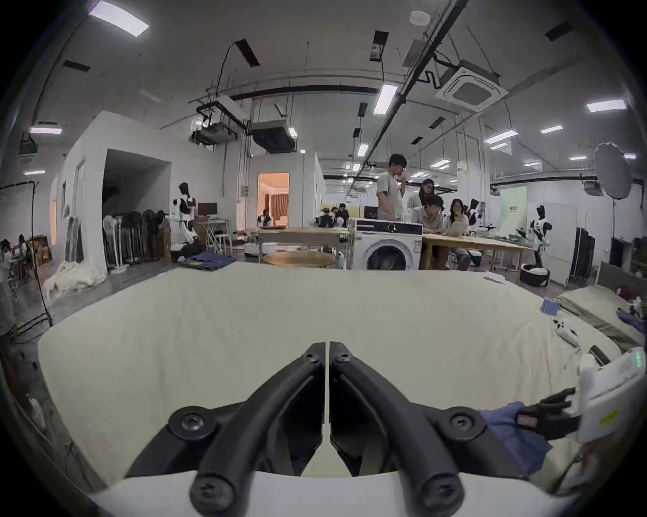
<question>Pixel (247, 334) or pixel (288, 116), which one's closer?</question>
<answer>pixel (247, 334)</answer>
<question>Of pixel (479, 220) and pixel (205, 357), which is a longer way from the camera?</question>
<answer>pixel (479, 220)</answer>
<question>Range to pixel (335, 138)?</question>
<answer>about 7.79 metres</answer>
